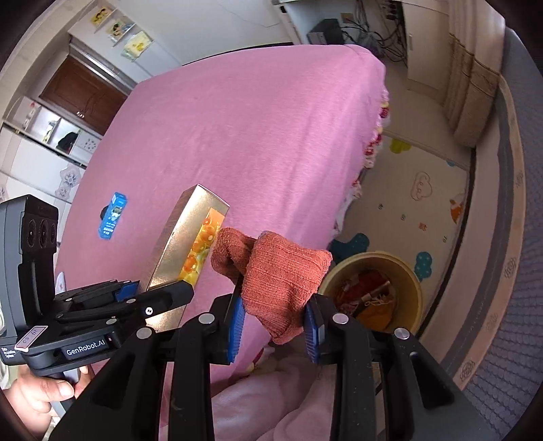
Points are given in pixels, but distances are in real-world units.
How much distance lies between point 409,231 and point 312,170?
0.558m

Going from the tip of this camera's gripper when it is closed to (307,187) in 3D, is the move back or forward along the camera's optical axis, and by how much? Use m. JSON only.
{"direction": "forward", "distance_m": 0.216}

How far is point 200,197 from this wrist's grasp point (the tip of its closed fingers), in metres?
0.085

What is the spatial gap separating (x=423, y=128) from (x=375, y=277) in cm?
73.4

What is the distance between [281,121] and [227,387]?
2.178ft

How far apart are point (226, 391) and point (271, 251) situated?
0.521m

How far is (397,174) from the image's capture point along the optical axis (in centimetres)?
72.5

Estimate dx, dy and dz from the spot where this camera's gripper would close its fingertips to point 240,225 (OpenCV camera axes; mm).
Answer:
(-52, -41, 219)

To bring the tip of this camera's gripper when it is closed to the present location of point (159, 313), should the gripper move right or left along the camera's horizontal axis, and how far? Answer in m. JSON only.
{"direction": "left", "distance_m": 0.076}

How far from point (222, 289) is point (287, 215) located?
0.167m

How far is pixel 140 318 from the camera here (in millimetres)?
101

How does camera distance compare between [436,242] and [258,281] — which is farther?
[436,242]

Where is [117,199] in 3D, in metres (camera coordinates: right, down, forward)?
(-0.505, -0.095, 0.552)

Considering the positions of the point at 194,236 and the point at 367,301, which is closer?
the point at 194,236

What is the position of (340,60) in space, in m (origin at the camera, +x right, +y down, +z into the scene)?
(0.169, -0.405, 0.361)

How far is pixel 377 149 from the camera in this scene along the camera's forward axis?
2.042ft

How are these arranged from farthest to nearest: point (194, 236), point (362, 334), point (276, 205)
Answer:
point (276, 205)
point (194, 236)
point (362, 334)

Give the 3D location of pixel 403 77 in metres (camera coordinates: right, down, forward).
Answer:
(0.783, -0.889, 0.795)

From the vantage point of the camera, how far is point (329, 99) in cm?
34.3

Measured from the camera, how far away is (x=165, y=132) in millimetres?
585

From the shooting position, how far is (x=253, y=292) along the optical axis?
95mm

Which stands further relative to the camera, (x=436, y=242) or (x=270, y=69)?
(x=436, y=242)

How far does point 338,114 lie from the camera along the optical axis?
0.342m

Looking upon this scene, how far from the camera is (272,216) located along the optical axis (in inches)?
13.48

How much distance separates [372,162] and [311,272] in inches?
26.91

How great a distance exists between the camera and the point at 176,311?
13.7 centimetres

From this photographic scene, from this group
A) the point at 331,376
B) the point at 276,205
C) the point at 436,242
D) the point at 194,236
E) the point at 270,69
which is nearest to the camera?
the point at 194,236
